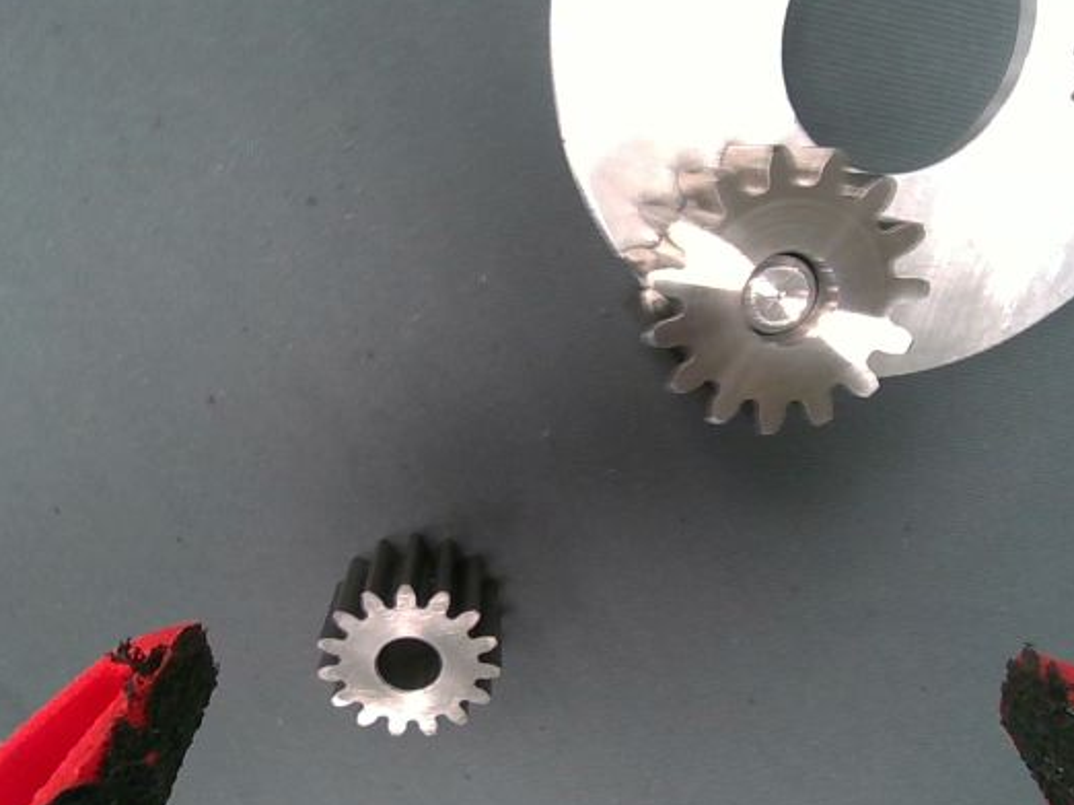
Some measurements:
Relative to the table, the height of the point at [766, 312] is 24 millimetres.
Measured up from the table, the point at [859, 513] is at 0 millimetres.
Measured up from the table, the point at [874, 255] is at 29 millimetres.
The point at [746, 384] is 26 millimetres above the table.
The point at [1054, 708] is 110 millimetres above the table.
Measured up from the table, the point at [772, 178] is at 28 millimetres.
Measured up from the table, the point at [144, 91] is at 0 millimetres.
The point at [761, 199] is 28 millimetres above the table.
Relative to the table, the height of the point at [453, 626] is 20 millimetres.
